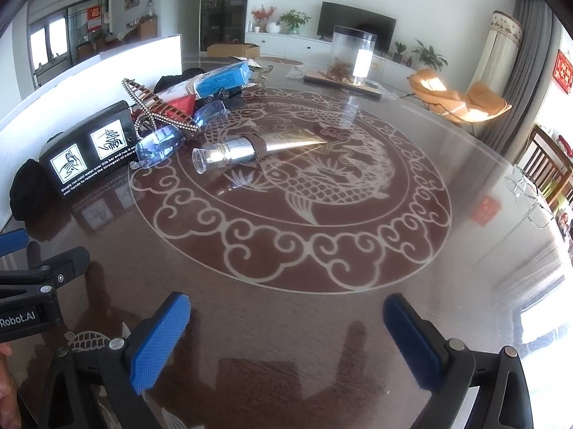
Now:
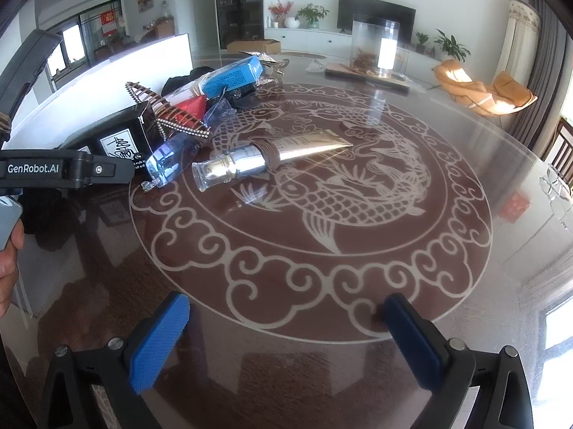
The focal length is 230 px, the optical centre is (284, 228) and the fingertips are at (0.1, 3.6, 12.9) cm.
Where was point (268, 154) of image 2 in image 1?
[257, 145]
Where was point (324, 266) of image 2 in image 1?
[305, 234]
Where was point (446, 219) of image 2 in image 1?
[408, 203]
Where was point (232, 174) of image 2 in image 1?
[227, 160]
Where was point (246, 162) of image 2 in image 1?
[239, 151]
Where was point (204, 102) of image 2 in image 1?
[192, 101]
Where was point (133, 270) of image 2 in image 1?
[137, 240]
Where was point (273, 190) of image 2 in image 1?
[260, 176]
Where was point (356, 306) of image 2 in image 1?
[333, 265]
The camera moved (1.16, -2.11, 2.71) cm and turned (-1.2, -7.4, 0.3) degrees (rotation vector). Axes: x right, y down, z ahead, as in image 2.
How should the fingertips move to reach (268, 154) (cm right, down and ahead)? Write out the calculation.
Same point in image 1: (257, 145)
Lens distortion: small
Corrected for the turn = (257, 145) rotated by (1.2, 7.4, -0.3) degrees = (286, 140)
Disparity in x = 286 - 268 = 18 px
Pixels from centre = 286 - 284 = 2 px
Depth = (focal length * move right - pixels from centre * move ahead) / disparity = (230 * 1.16 - 2 * 2.71) / 18 = (266.8 - 5.42) / 18 = 261.38 / 18 = 14.5 cm
Right of the camera ~ -1.1 cm
Down from the camera ~ -4.9 cm
From the fingertips = (right, down, depth) - fingertips = (-1.1, -4.9, 14.5) - (0.1, 3.6, 12.9) = (-1.2, -8.5, 1.6) cm
Between the fingers? no
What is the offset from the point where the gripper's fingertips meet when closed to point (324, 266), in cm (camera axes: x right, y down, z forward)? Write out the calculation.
Same point in image 1: (305, 234)
Lens distortion: small
Corrected for the turn = (305, 234) rotated by (1.2, 7.4, -0.3) degrees = (335, 229)
Disparity in y = 229 - 266 = -37 px
Pixels from centre = 229 - 228 = 1 px
Depth = (focal length * move down - pixels from centre * move ahead) / disparity = (230 * (-2.11) - 1 * 2.71) / (-37) = (-485.3 - 2.71) / (-37) = -488.01 / (-37) = 13.2 cm
Right of the camera = (x - centre x) * depth / focal length = (324 - 284) * 13.2 / 230 = 2.3 cm
Down from the camera = (y - centre y) * depth / focal length = (266 - 228) * 13.2 / 230 = 2.2 cm
From the fingertips = (right, down, depth) - fingertips = (2.3, 2.2, 13.2) - (0.1, 3.6, 12.9) = (2.2, -1.4, 0.3) cm
Between the fingers? maybe
